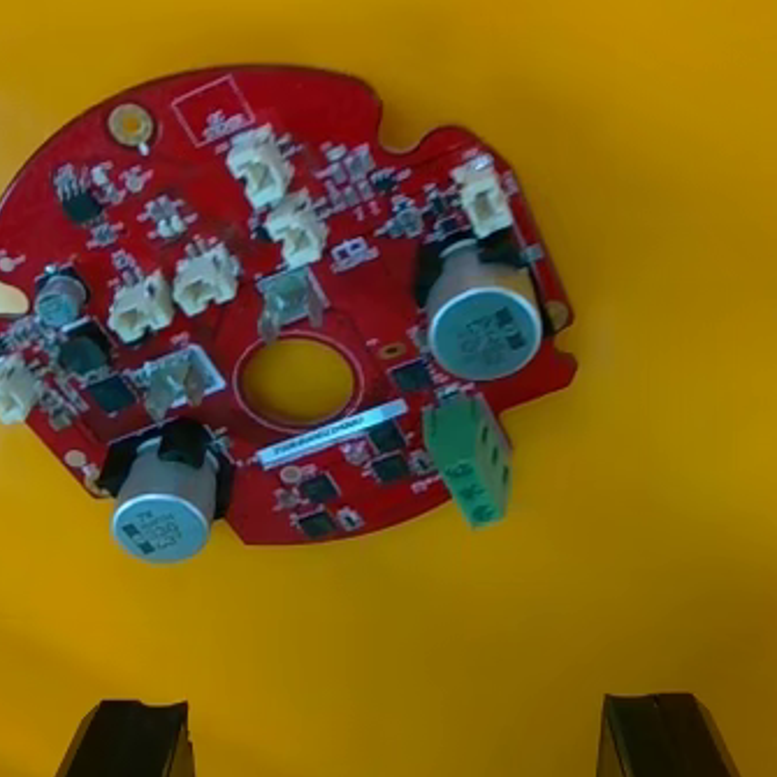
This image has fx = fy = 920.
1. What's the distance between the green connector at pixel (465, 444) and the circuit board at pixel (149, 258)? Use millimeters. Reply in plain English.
Close to 57 millimeters.
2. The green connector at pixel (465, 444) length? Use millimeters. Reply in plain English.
It's about 21 millimeters long.
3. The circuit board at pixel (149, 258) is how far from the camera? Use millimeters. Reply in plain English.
That's 137 millimeters.
